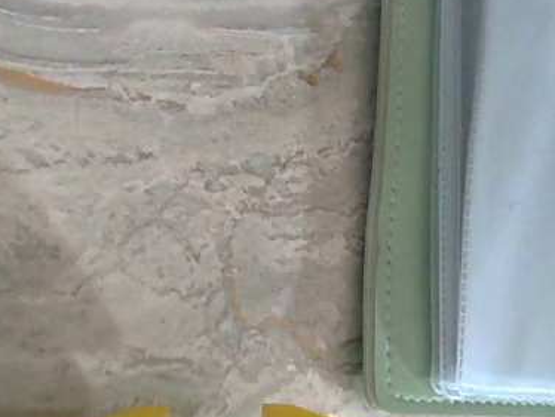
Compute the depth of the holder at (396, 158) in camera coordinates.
127 millimetres

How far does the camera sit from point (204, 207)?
108 millimetres

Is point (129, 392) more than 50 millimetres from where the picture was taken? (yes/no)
Yes

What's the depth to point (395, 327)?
121 millimetres

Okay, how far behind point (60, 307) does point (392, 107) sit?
34 millimetres

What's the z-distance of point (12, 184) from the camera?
92 millimetres

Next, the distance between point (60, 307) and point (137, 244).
17 millimetres

